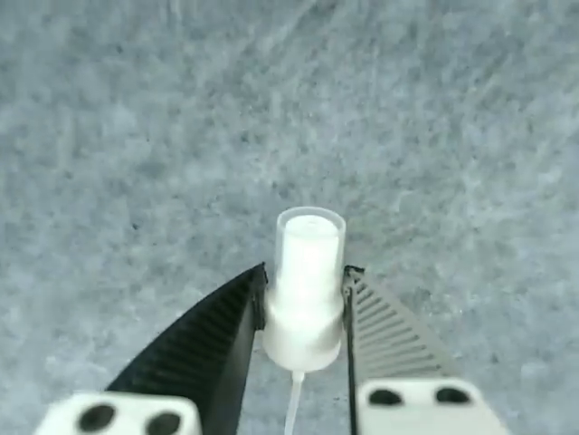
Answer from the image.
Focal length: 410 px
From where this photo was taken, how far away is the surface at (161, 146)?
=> It's 11.0 cm away.
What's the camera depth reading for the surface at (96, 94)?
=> Depth: 10.3 cm.
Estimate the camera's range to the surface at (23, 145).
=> 11.1 cm from the camera.
